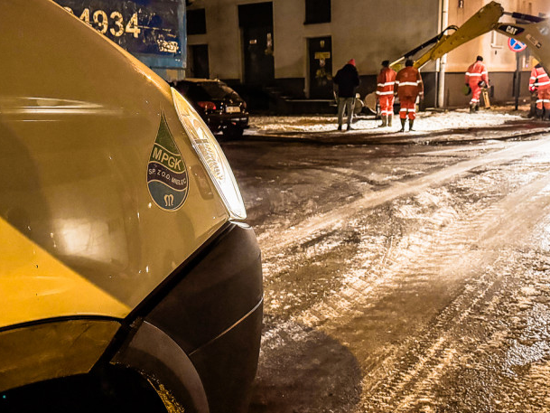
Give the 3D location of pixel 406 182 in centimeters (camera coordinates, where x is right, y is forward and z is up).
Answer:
(193, 851, 36)

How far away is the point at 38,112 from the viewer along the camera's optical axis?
4.36 feet

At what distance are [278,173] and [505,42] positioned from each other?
1939 centimetres

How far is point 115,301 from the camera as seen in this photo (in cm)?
139

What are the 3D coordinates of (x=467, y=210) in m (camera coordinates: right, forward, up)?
(2.21, 6.69, -0.04)

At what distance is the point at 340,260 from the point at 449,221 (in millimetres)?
1729

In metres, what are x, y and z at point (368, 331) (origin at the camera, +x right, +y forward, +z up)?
(0.58, 3.67, -0.78)

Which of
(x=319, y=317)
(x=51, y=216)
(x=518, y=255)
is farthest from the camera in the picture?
(x=518, y=255)

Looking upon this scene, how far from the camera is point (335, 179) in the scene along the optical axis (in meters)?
8.99

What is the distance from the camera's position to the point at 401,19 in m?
21.8

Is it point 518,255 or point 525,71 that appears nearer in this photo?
point 518,255

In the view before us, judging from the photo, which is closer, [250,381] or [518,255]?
[250,381]

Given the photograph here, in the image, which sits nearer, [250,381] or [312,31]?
[250,381]

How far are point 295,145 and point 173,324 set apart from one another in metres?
12.6

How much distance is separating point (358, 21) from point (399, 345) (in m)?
21.1

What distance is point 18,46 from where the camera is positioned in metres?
1.37

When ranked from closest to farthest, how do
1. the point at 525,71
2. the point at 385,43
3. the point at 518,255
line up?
the point at 518,255 → the point at 385,43 → the point at 525,71

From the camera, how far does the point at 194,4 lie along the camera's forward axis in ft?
86.7

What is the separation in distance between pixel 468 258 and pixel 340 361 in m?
2.15

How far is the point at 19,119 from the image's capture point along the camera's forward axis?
50.7 inches

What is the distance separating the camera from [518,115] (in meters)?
19.9

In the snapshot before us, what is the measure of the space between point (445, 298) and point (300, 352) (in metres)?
1.29

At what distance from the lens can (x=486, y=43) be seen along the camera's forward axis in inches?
931
